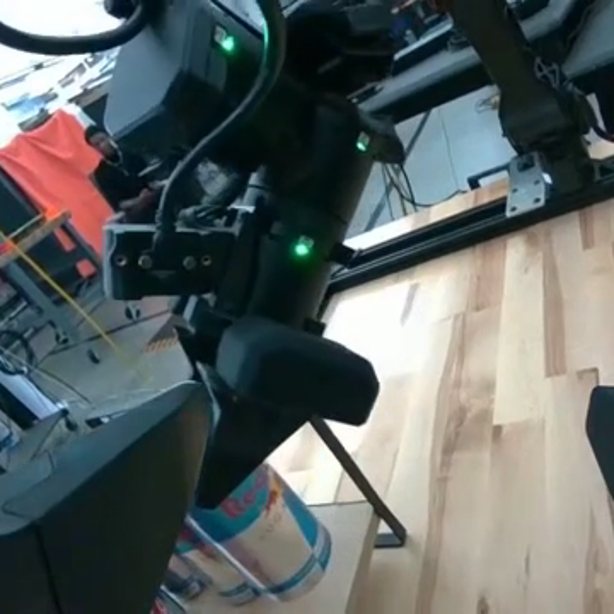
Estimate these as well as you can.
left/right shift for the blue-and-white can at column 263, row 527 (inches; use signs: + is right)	-2.2
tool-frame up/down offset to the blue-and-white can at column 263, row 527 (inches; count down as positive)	6.0
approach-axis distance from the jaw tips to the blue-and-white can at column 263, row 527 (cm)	13.9
